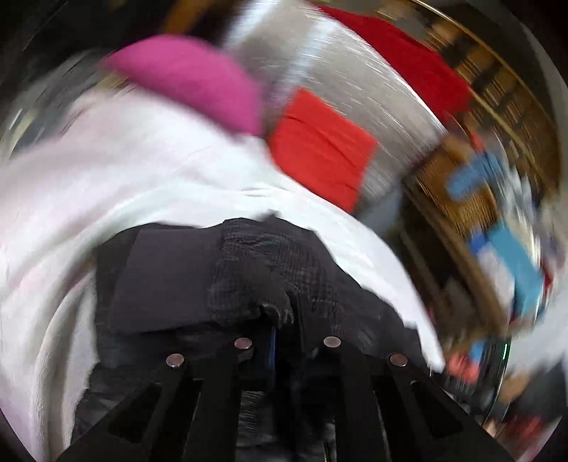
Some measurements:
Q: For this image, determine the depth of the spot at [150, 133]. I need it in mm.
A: 338
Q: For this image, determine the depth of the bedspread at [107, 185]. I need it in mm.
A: 230
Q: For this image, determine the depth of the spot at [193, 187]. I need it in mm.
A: 352
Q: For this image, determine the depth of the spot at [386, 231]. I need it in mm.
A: 1154
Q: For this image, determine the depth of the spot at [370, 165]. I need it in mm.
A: 889
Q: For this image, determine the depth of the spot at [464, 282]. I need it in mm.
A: 706
